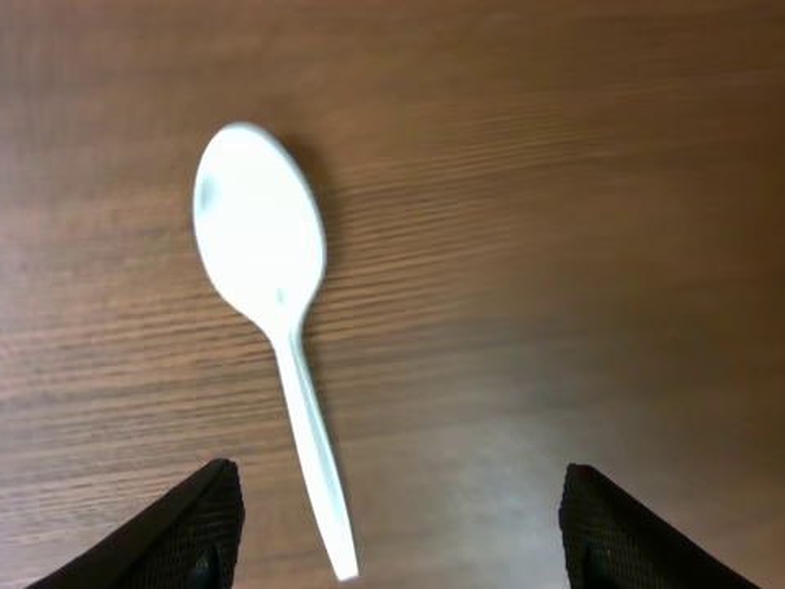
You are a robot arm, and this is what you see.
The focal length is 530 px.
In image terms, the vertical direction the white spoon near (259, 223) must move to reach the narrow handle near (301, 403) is down.
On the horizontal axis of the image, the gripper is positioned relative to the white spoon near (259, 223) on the right.
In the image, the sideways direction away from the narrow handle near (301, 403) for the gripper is right.
